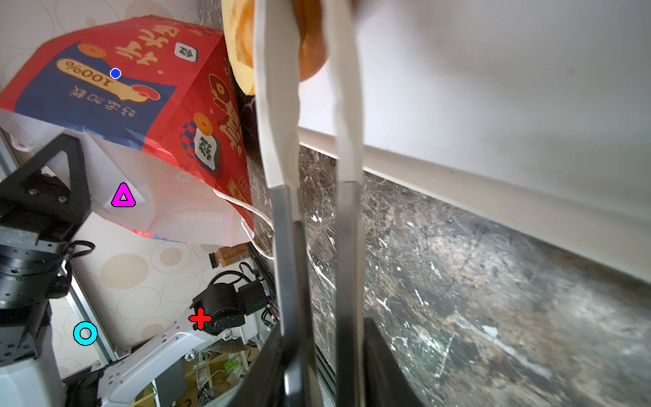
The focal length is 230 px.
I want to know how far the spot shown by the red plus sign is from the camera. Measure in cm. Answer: about 45.1 centimetres
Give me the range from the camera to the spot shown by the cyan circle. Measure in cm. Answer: about 62.8 centimetres
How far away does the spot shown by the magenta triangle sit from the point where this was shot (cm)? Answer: about 28.4 centimetres
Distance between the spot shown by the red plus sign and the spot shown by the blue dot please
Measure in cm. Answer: about 40.6 centimetres
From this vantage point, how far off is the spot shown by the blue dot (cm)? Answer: about 22.9 centimetres
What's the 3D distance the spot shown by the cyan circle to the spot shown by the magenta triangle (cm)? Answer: about 64.1 centimetres
